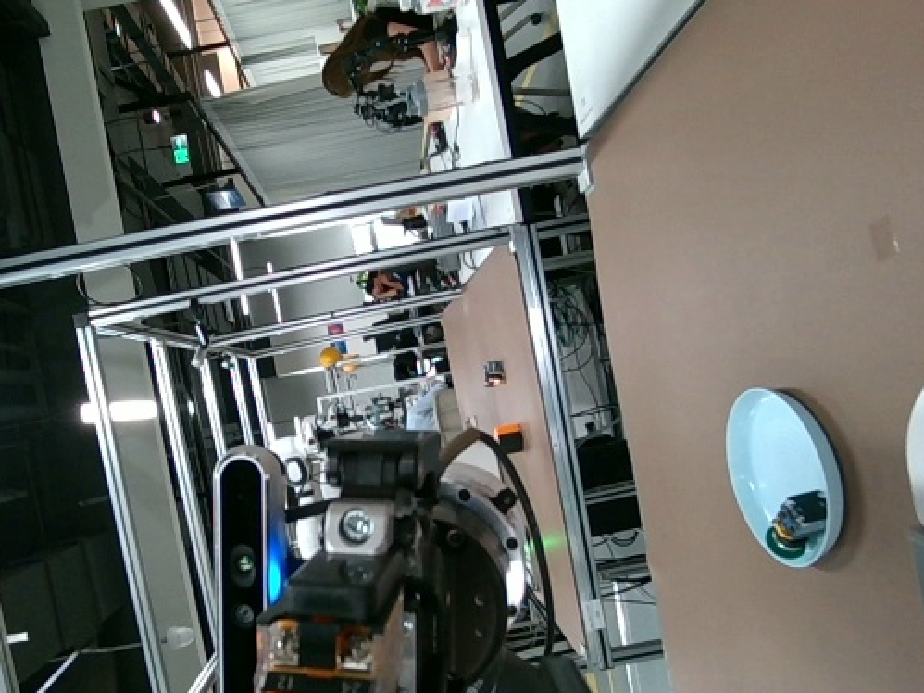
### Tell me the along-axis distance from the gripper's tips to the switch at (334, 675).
1.8in.

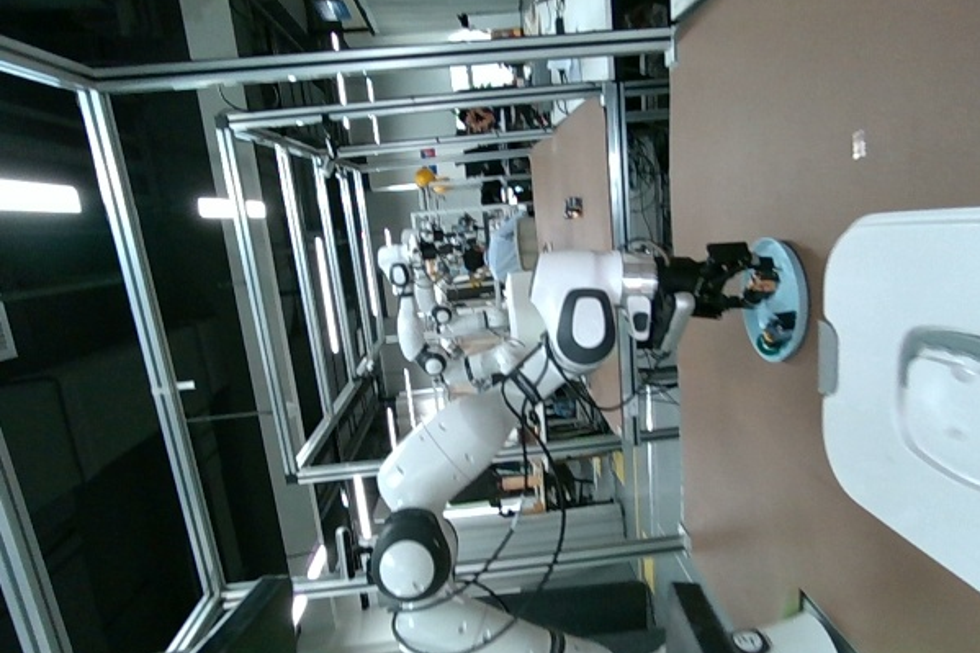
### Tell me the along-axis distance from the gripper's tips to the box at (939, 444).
10.2in.

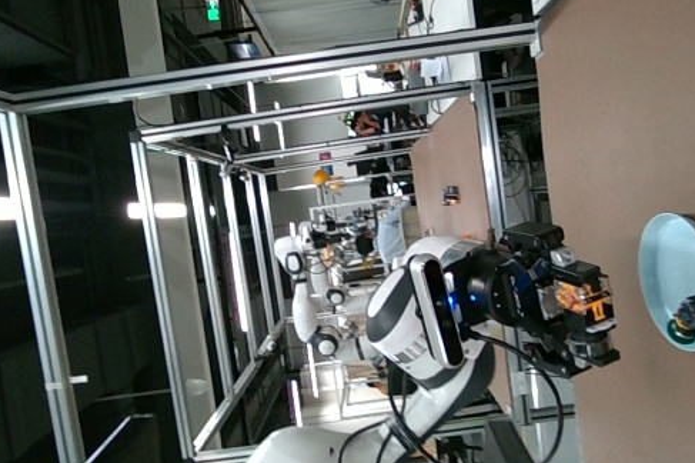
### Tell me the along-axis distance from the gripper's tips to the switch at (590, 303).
12.4in.

